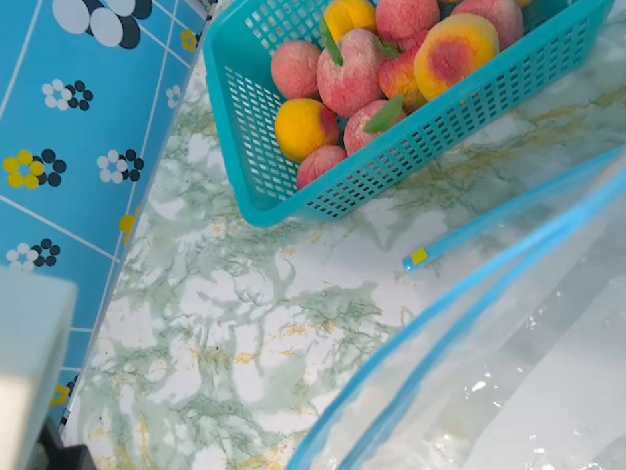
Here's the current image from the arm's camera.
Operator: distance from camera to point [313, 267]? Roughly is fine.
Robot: roughly 47 centimeters
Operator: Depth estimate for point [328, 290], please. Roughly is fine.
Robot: roughly 45 centimeters
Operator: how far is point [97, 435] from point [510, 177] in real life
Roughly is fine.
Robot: roughly 55 centimeters
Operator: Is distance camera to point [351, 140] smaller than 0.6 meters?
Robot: yes
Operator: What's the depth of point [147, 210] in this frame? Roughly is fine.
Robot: roughly 65 centimeters
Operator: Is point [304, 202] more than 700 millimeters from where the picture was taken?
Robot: no
